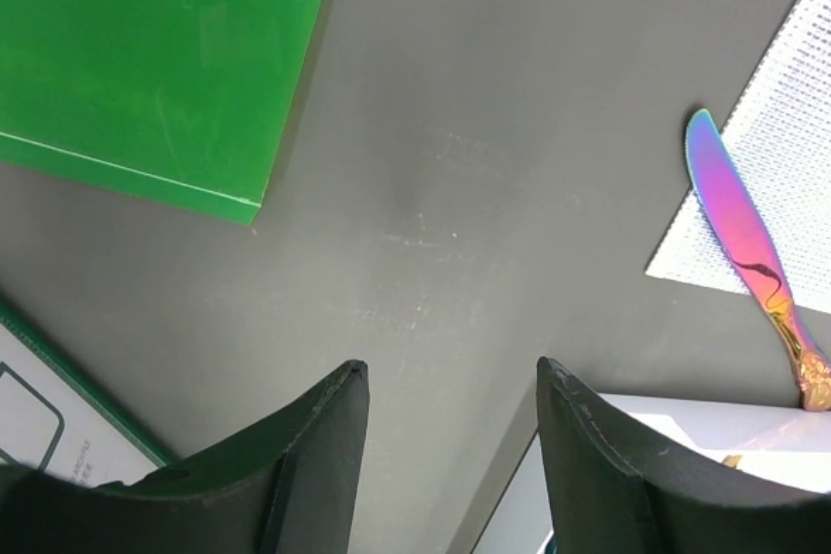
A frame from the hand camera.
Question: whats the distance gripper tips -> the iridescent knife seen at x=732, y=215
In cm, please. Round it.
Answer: 14 cm

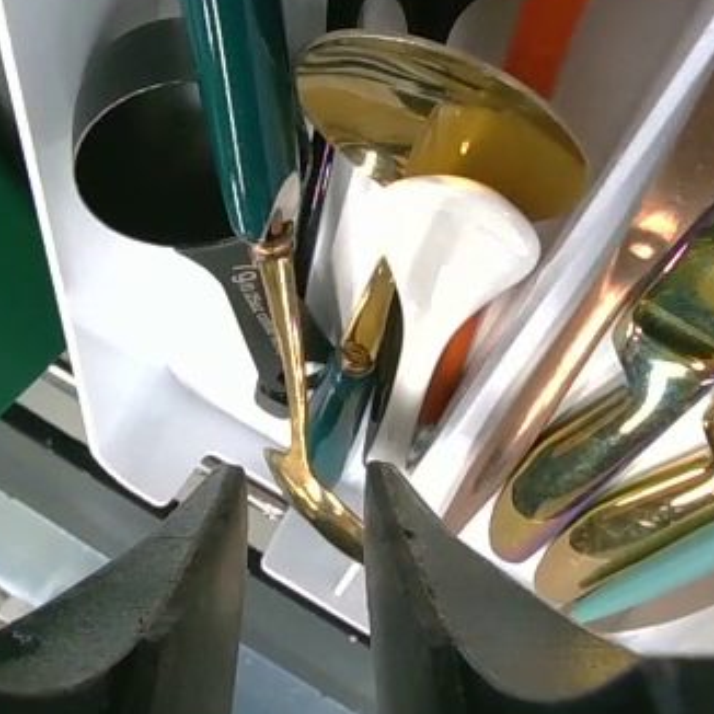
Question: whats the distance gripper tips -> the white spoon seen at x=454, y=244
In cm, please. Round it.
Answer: 5 cm

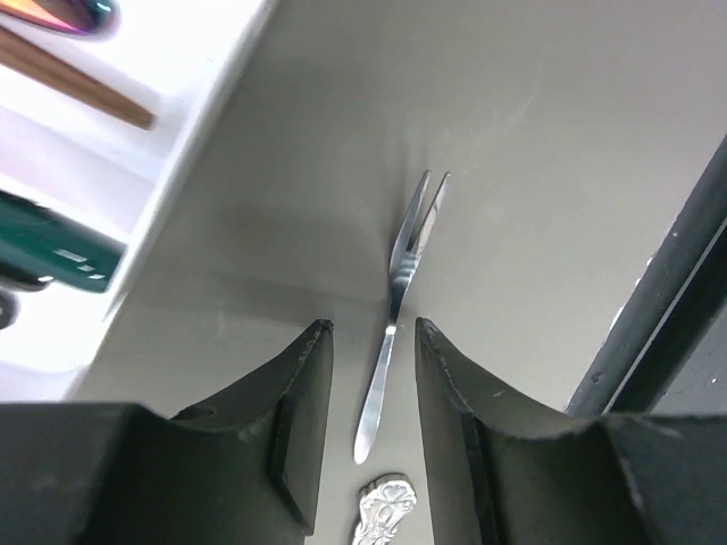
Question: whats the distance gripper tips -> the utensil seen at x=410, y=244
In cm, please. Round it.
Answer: 3 cm

